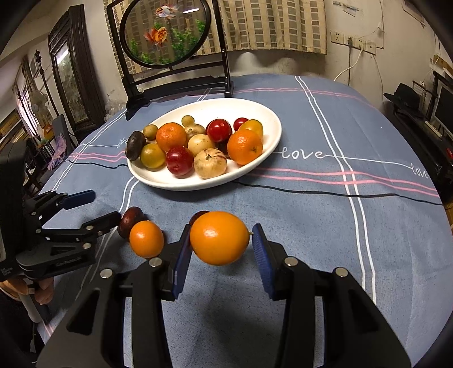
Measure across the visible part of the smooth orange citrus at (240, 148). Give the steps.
Physical span ≈ 4.5 cm
Opposite edges: (229, 157), (258, 135)
Span in the image = √((258 − 229)² + (157 − 135)²) = 36 px
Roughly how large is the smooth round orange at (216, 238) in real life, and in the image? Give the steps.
Physical span ≈ 3.6 cm
Opposite edges: (189, 238), (249, 238)
Span in the image = 249 − 189 = 60 px
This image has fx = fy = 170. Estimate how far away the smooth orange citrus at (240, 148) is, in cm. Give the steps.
Depth = focal length × physical span / span in the image = 170 × 4.5 / 36 = 21.2 cm
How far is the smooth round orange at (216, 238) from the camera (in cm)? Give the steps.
Depth = focal length × physical span / span in the image = 170 × 3.6 / 60 = 10.2 cm
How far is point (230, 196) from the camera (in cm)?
20.6
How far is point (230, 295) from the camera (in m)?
0.132
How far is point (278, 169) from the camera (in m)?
0.222
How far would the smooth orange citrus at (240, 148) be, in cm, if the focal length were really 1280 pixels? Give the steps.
Depth = focal length × physical span / span in the image = 1280 × 4.5 / 36 = 160.0 cm
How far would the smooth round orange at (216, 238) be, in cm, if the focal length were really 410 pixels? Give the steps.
Depth = focal length × physical span / span in the image = 410 × 3.6 / 60 = 24.6 cm
